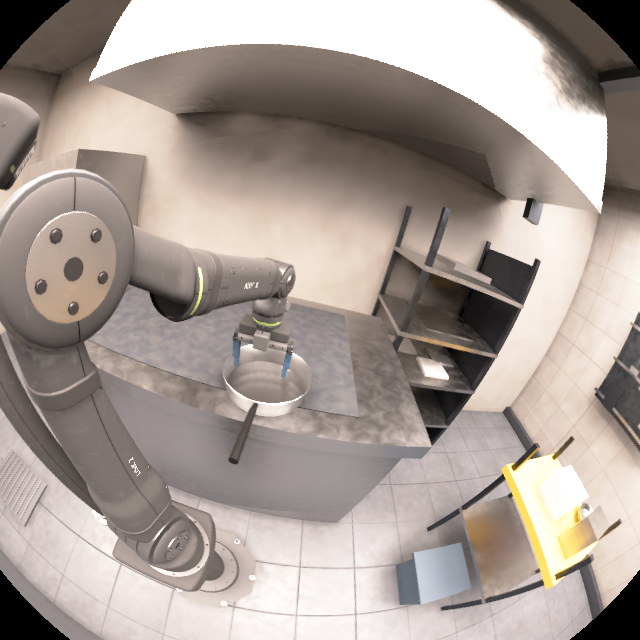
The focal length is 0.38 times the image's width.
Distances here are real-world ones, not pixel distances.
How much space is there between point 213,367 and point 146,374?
23.5 cm

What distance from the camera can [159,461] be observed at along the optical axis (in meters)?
0.857

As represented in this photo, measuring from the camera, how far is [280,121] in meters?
1.195

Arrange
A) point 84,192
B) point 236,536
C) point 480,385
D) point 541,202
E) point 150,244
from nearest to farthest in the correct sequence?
1. point 84,192
2. point 150,244
3. point 236,536
4. point 541,202
5. point 480,385

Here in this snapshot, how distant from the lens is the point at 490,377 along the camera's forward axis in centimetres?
206.4

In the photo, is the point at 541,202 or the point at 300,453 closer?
the point at 300,453

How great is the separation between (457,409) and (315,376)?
1230 millimetres

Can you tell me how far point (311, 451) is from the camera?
712 mm

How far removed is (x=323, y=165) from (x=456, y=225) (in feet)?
3.289

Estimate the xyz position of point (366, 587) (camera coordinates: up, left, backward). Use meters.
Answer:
(-1.413, -0.246, -0.712)

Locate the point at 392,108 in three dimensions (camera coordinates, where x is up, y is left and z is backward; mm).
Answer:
(959, -329, -782)

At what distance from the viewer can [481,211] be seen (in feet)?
4.574

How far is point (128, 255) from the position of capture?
0.115 meters

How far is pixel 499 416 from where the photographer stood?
2.244 m

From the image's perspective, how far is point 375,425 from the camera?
713 mm

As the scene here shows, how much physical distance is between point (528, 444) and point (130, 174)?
174.59 inches

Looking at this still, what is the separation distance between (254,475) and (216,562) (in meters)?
0.400

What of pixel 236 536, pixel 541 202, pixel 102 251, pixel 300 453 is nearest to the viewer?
pixel 102 251

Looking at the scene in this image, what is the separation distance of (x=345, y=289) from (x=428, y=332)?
2.215 ft

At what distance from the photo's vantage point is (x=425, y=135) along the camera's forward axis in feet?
3.146

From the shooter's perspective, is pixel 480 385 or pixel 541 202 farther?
pixel 480 385

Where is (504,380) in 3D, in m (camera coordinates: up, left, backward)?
(-0.662, -2.018, -2.089)

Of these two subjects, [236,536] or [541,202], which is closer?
[236,536]
